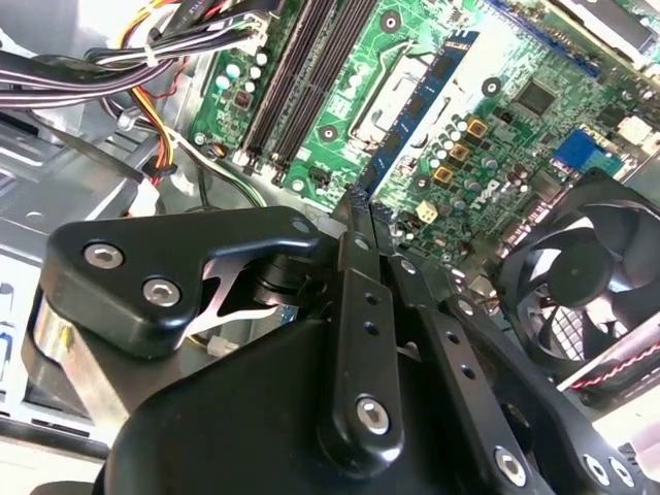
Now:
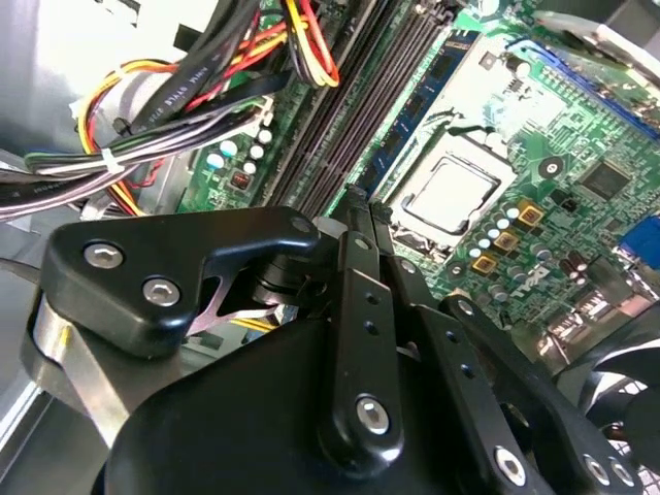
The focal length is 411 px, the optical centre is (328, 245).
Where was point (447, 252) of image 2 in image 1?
[412, 164]
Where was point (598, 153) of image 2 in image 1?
[527, 74]
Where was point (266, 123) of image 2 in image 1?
[262, 45]
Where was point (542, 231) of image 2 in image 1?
[490, 145]
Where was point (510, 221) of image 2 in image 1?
[462, 134]
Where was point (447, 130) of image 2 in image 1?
[404, 54]
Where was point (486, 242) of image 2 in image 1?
[443, 153]
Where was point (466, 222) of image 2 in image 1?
[426, 136]
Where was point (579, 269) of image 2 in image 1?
[522, 177]
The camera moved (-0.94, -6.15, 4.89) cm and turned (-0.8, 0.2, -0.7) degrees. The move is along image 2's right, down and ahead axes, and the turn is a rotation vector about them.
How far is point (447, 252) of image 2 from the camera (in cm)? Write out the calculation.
In image 1: (412, 164)
Lens distortion: small
With the camera's turn undone = (412, 164) rotated by (0.8, -0.2, 0.7) degrees = (412, 159)
Shift in y = 159 − 252 = -93 px
Pixels from centre = 159 − 245 = -86 px
Depth = (focal length × move down − pixels from centre × move ahead) / shift = (411 × (-6.15) − (-86) × 4.89) / (-93) = (-2527.65 − (-420.54)) / (-93) = -2107.11 / (-93) = 22.7 cm
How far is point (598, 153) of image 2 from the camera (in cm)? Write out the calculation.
In image 1: (527, 74)
Lens distortion: small
With the camera's turn undone = (527, 74) rotated by (0.8, -0.2, 0.7) degrees = (529, 70)
Shift in y = 70 − 153 = -83 px
Pixels from centre = 70 − 245 = -175 px
Depth = (focal length × move down − pixels from centre × move ahead) / shift = (411 × (-6.15) − (-175) × 4.89) / (-83) = (-2527.65 − (-855.75)) / (-83) = -1671.9 / (-83) = 20.1 cm
